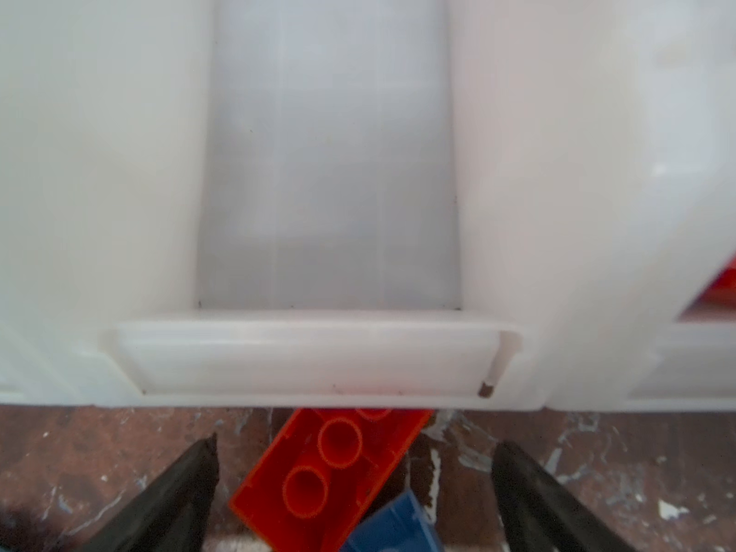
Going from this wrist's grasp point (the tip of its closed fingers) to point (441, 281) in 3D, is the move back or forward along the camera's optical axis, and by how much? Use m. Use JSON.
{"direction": "forward", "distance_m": 0.024}

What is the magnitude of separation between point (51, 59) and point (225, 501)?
0.126 m

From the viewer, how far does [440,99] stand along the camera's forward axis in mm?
129

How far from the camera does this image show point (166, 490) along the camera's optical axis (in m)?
0.069

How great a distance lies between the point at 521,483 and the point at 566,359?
3.2cm

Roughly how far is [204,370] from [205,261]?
0.169 ft

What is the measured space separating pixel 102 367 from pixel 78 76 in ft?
0.205

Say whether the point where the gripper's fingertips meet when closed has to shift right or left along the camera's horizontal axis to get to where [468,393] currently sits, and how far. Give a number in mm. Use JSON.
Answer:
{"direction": "right", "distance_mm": 33}

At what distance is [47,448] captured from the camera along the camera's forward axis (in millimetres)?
107

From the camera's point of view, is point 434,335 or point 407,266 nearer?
point 434,335

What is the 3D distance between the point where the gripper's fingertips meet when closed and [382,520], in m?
0.025

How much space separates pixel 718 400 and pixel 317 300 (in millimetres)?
116

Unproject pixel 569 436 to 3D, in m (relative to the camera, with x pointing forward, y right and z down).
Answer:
(0.114, 0.071, 0.053)

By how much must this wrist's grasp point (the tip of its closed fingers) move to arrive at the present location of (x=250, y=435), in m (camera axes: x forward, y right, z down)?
(0.017, -0.036, 0.003)

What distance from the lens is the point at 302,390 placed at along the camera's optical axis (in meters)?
0.083

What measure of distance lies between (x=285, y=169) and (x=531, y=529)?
0.430 ft

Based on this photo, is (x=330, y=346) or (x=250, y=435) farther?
(x=250, y=435)

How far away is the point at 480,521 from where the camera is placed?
0.109 metres

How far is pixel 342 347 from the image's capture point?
0.075 meters

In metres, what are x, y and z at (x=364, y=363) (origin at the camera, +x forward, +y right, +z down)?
(0.078, -0.001, 0.021)

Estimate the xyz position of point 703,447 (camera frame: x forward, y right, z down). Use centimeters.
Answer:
(11.5, 11.6, 5.6)

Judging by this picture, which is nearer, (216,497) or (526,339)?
(526,339)

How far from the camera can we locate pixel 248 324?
72 millimetres

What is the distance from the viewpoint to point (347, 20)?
0.439ft

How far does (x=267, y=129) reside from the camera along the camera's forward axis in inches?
4.93
